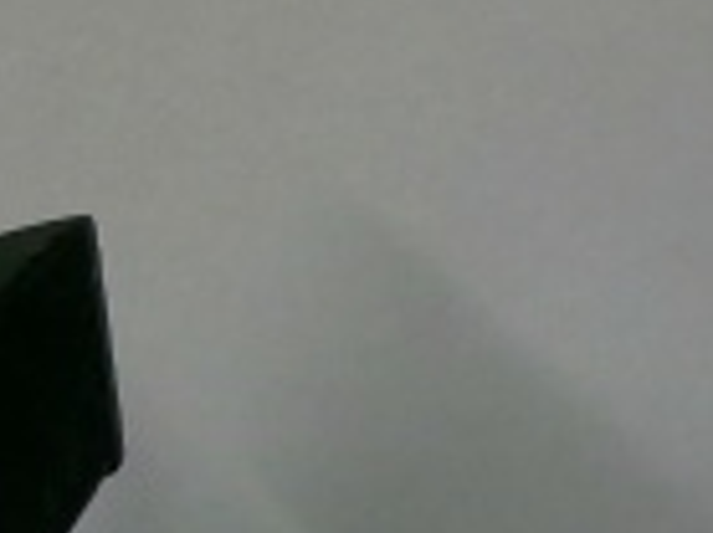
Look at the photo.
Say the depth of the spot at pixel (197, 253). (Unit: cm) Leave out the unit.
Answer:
13.2
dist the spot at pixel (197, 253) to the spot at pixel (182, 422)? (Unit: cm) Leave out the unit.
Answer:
2.0
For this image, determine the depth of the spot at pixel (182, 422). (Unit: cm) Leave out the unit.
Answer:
12.2
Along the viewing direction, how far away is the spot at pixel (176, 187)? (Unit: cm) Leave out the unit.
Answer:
13.7
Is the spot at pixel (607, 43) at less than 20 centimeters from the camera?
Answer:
yes
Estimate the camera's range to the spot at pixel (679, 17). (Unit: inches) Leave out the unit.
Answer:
5.0
